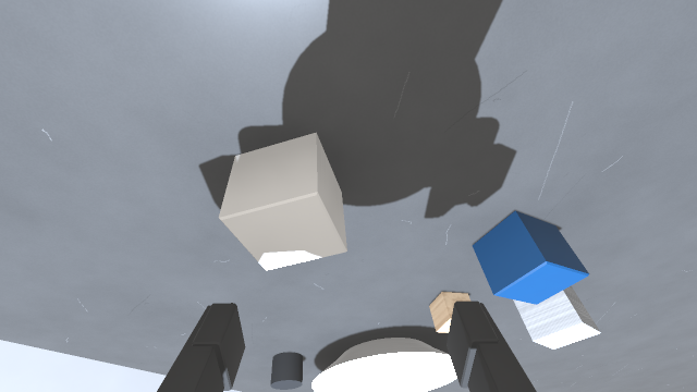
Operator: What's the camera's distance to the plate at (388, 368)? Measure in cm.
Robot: Roughly 36.6 cm from the viewpoint.
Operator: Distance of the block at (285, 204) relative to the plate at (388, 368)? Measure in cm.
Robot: ~32.5 cm
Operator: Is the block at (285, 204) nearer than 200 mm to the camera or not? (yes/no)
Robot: Yes
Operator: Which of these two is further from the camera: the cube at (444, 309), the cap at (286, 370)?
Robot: the cap
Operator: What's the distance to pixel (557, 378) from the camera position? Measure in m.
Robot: Looks like 0.478 m.
